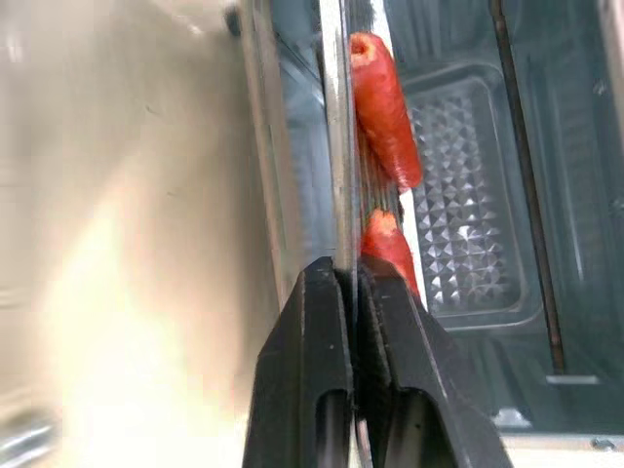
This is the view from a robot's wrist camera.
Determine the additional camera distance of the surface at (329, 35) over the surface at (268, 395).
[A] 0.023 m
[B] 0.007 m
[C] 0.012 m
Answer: [A] 0.023 m
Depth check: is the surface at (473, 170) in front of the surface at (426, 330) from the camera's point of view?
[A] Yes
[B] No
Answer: [B] No
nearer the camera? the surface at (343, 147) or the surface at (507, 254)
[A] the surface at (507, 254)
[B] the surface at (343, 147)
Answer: [B] the surface at (343, 147)
